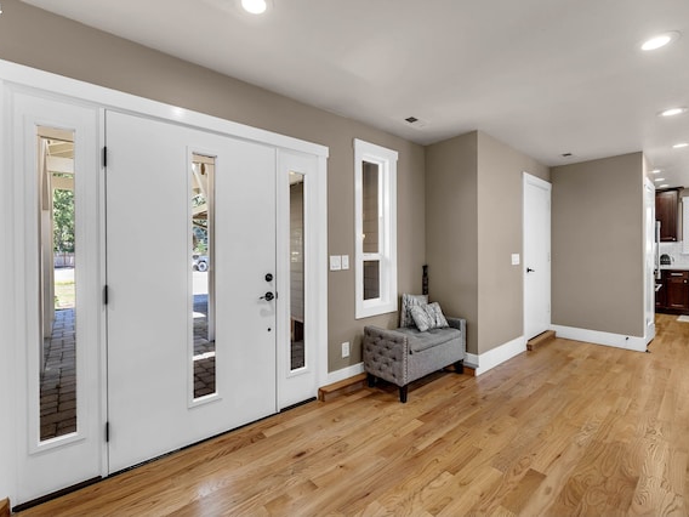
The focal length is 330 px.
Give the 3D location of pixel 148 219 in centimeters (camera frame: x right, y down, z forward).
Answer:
(-122, -25, 205)

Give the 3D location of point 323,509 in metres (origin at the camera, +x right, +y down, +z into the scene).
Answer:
(-0.11, 1.29, 1.73)

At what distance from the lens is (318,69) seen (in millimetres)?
2364

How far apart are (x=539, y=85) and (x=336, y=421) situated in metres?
3.04

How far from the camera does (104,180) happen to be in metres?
1.89

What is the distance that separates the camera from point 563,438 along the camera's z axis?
2.41 m

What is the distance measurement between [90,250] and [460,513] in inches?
95.6

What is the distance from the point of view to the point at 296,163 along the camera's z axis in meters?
2.81

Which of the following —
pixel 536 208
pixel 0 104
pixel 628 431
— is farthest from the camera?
pixel 536 208

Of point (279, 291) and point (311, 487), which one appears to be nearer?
point (311, 487)

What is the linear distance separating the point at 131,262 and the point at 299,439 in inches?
63.8

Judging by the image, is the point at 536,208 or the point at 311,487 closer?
the point at 311,487

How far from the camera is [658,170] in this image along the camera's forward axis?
5.31 meters

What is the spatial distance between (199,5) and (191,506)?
2.61 meters

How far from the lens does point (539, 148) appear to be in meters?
4.28

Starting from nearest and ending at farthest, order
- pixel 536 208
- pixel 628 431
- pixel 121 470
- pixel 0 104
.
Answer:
pixel 0 104
pixel 121 470
pixel 628 431
pixel 536 208

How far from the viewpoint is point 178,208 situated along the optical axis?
217 centimetres

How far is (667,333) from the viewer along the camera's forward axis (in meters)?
5.34

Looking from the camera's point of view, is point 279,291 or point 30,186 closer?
point 30,186

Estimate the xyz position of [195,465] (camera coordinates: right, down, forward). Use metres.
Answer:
(-0.92, 1.28, 2.05)

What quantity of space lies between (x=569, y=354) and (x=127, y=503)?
4.74 metres

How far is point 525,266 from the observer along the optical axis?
454 centimetres

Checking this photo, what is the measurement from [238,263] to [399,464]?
1719mm
